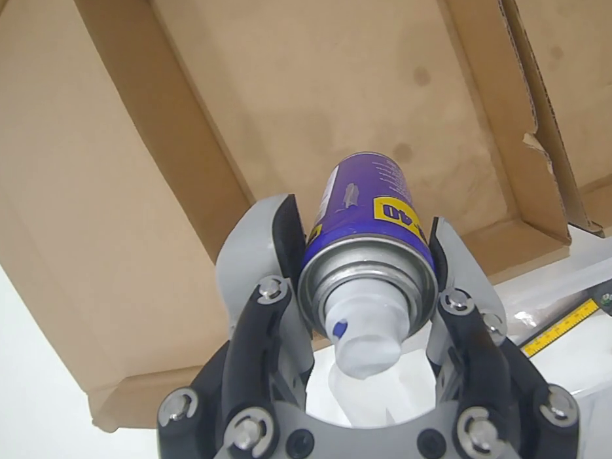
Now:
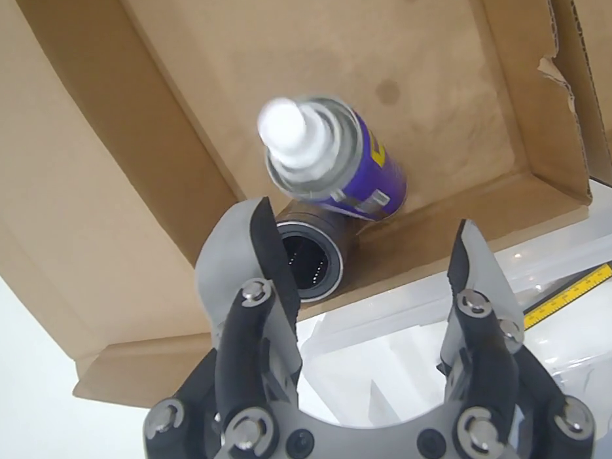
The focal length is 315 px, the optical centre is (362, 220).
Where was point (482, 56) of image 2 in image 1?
[477, 126]
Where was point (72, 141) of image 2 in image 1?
[138, 184]
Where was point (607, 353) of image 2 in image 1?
[599, 385]
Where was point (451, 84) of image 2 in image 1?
[453, 147]
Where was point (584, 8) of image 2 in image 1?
[558, 91]
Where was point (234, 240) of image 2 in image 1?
moved
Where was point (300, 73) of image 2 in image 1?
[329, 134]
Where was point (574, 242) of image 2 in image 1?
[559, 274]
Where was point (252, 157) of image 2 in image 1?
hidden
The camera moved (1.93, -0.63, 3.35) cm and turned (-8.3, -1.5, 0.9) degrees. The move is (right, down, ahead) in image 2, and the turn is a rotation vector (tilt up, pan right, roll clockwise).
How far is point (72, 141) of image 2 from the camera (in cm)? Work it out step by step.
Same point in image 1: (138, 184)
Lens distortion: too large to triangulate
Estimated depth ≈ 16.9 cm
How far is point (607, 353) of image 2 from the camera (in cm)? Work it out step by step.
Same point in image 1: (599, 385)
Lens distortion: too large to triangulate
Estimated depth ≈ 26.5 cm
